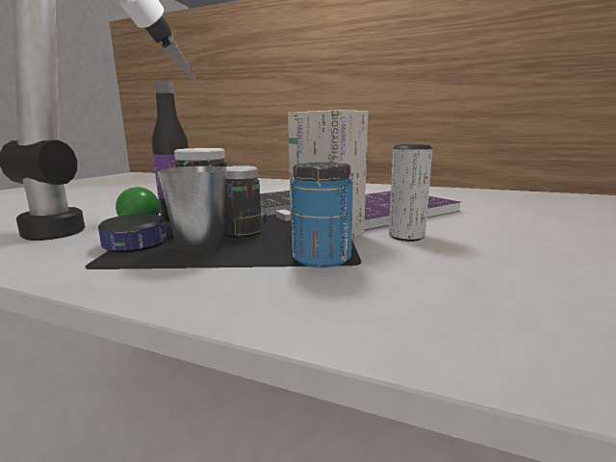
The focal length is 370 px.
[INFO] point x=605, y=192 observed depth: 86 centimetres
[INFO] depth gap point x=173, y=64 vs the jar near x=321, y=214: 82 centimetres
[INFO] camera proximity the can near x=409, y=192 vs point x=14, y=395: the can near x=409, y=192
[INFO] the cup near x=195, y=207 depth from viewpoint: 45 centimetres
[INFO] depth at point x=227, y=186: 52 centimetres
